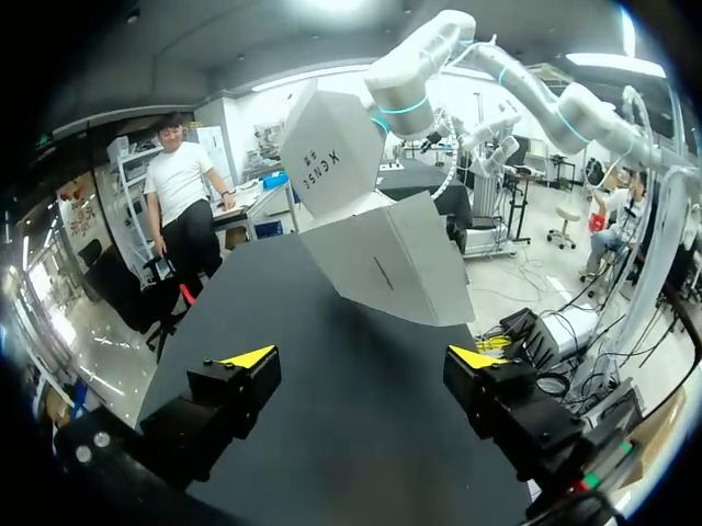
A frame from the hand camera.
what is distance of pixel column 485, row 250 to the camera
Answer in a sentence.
The z-distance from the camera to pixel column 485, row 250 is 1.70 m.
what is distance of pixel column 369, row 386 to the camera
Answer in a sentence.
The z-distance from the camera to pixel column 369, row 386 is 0.33 m.
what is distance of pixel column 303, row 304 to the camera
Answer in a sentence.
The z-distance from the camera to pixel column 303, row 304 is 0.51 m.
